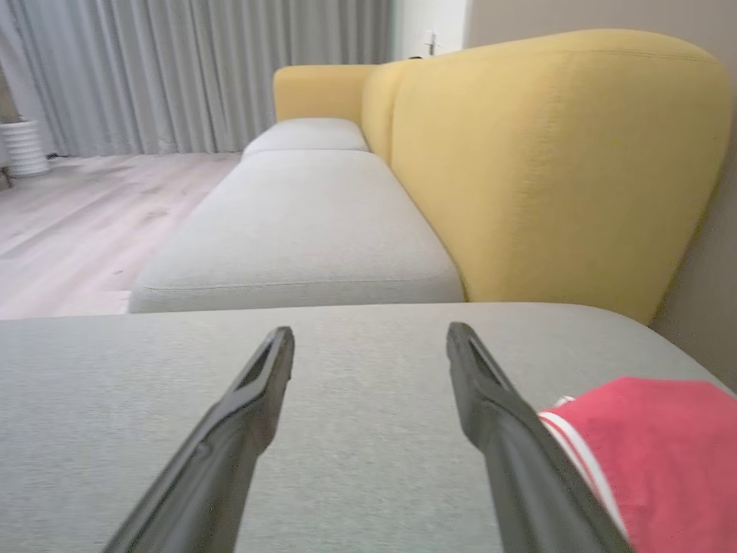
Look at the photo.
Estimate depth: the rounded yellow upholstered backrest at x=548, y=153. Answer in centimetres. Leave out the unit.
50.1
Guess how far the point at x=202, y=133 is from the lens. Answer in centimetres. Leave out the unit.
343.2
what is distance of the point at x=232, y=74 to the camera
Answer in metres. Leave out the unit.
3.275
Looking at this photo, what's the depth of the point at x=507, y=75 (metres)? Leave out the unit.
0.585
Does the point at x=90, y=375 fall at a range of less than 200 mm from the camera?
no
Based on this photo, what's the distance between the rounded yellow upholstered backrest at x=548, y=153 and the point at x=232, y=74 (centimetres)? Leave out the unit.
345.4
